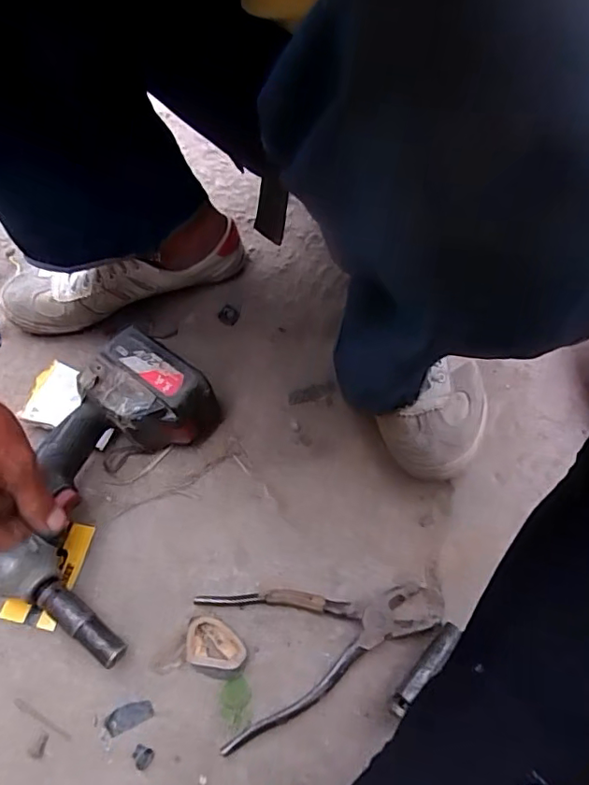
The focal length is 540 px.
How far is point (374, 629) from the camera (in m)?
0.43
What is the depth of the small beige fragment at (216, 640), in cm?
43.1
